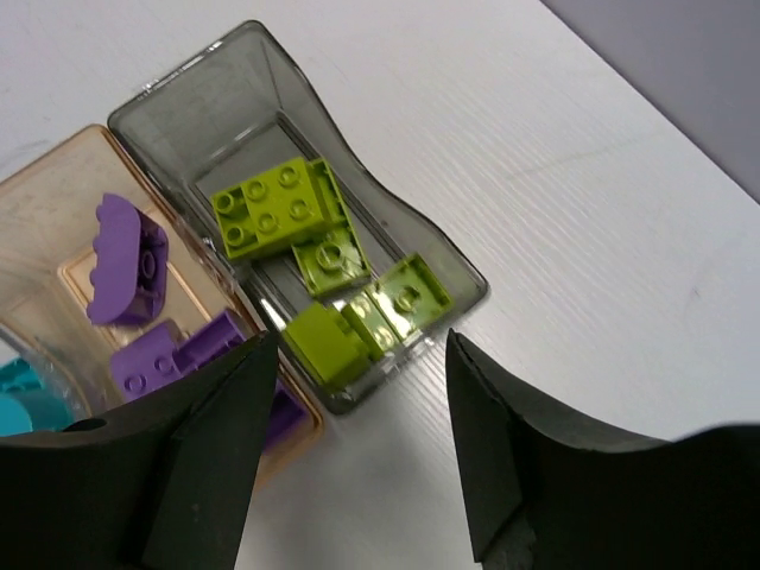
Must the jaws be moved left so they line up with the grey bin at [196, 107]? Yes or no?

yes

Any amber bin in view? Yes or no?

yes

